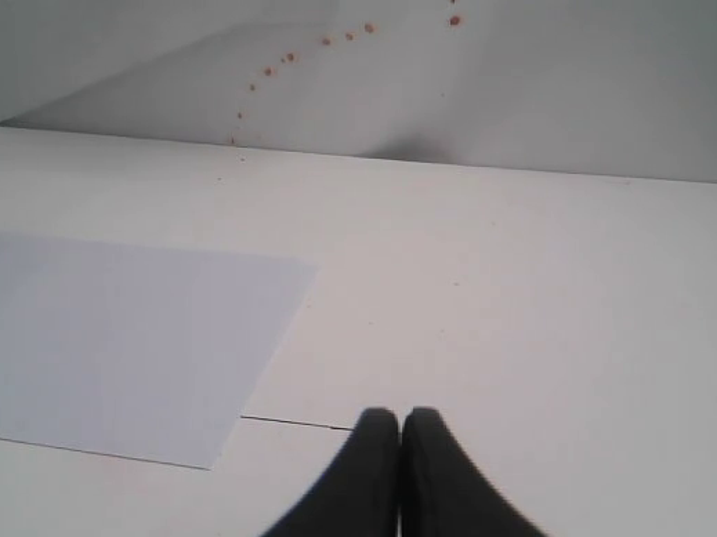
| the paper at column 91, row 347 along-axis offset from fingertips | 29.0 cm |
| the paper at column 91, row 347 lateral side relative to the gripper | left |
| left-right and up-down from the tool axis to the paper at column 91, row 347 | 18.3 cm left and 10.2 cm down |
